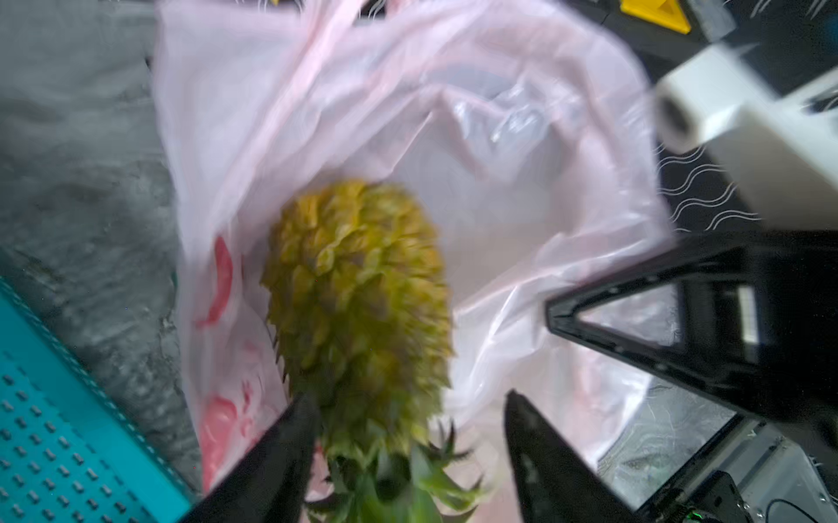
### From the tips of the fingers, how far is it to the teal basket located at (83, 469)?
~28.3cm

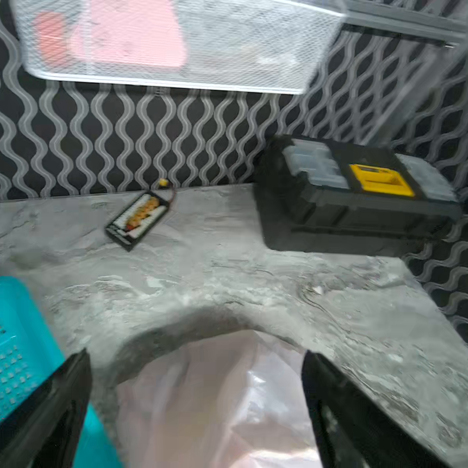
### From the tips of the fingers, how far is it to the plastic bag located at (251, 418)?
~22.4cm

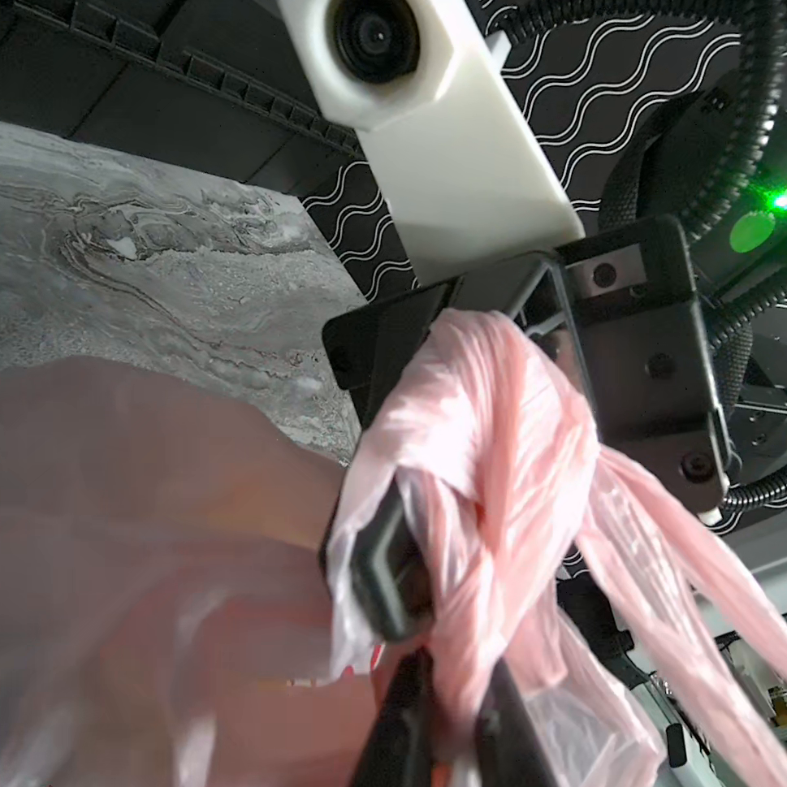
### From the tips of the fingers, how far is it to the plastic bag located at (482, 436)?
~4.1cm

